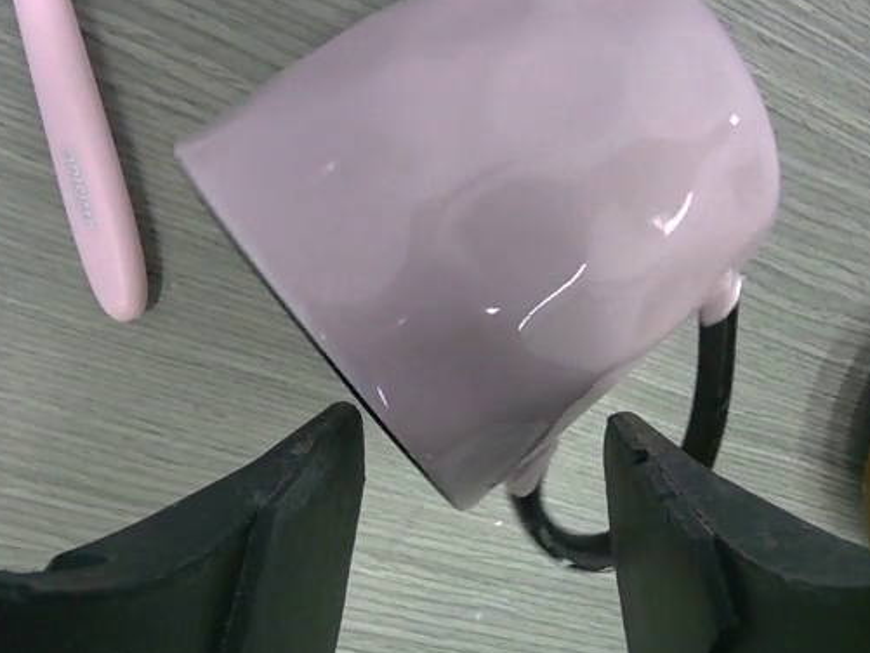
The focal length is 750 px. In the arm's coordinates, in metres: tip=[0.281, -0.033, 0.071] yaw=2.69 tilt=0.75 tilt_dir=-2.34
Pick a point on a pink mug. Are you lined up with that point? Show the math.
Pink mug: pixel (490, 184)
Where the gripper would land if lowered vertically: (480, 422)
Gap right in the image: about -0.004 m
Gap up in the image: about 0.046 m
Image right, in the arm's axes = (cos(yaw), sin(yaw)) = (cos(2.69), sin(2.69)) = (-0.900, 0.436)
Image up, in the arm's axes = (-sin(yaw), cos(yaw)) = (-0.436, -0.900)
Move = gap right * image right + gap up * image up = -0.004 * (-0.900, 0.436) + 0.046 * (-0.436, -0.900) = (-0.016, -0.043) m
New position = tip + move = (0.281, -0.033) + (-0.016, -0.043) = (0.265, -0.076) m
Length of the move = sqrt((-0.016)^2 + (-0.043)^2) = 0.046 m
Lined up (within 0.02 m)? 0.046 >= 0.02, so no
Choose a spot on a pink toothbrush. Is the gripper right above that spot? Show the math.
Pink toothbrush: pixel (77, 127)
Where the gripper would land if lowered vertically: (480, 422)
Gap right in the image: about -0.078 m
Gap up in the image: about 0.061 m
Image right, in the arm's axes = (cos(yaw), sin(yaw)) = (cos(2.69), sin(2.69)) = (-0.900, 0.436)
Image up, in the arm's axes = (-sin(yaw), cos(yaw)) = (-0.436, -0.900)
Move = gap right * image right + gap up * image up = -0.078 * (-0.900, 0.436) + 0.061 * (-0.436, -0.900) = (0.044, -0.089) m
New position = tip + move = (0.281, -0.033) + (0.044, -0.089) = (0.325, -0.122) m
Length of the move = sqrt(0.044^2 + (-0.089)^2) = 0.099 m
Lined up (within 0.02 m)? 0.099 >= 0.02, so no
